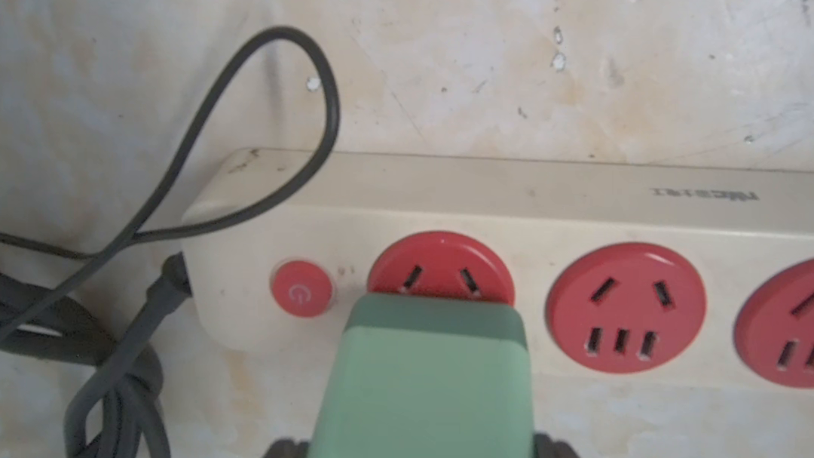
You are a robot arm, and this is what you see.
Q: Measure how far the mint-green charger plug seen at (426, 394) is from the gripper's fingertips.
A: 1.3 cm
